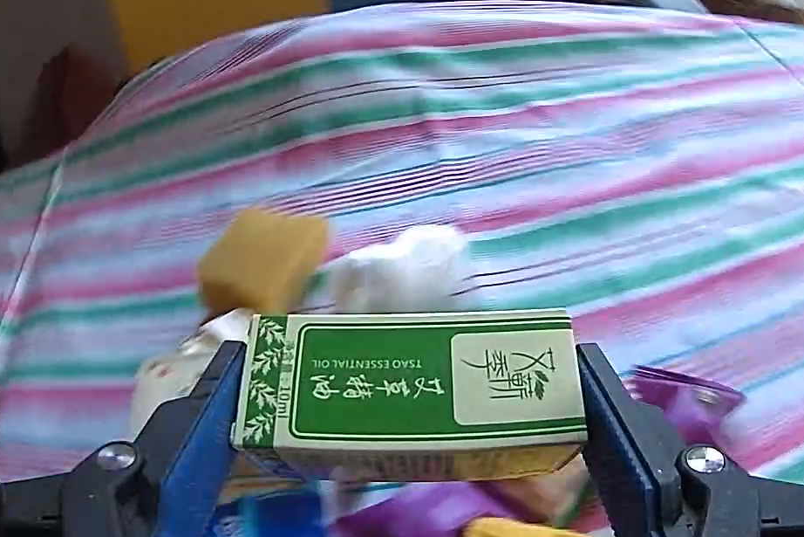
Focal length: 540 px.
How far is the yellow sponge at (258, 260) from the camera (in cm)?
30.7
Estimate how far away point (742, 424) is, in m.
0.20
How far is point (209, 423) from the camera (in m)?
0.09
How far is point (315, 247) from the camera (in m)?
0.30
